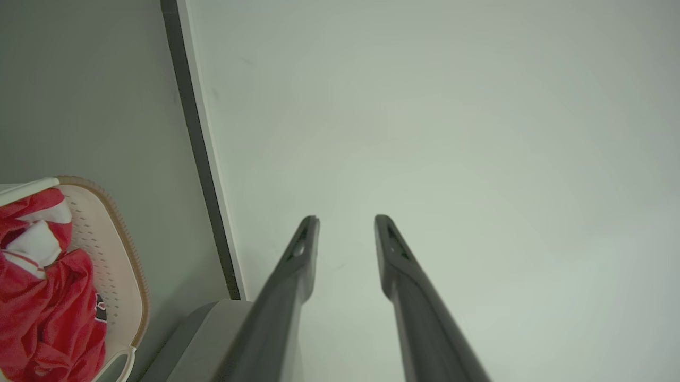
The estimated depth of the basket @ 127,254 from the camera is 39 cm.
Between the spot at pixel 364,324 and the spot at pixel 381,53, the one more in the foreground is the spot at pixel 381,53.
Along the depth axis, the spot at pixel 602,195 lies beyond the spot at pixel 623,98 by 11 cm.
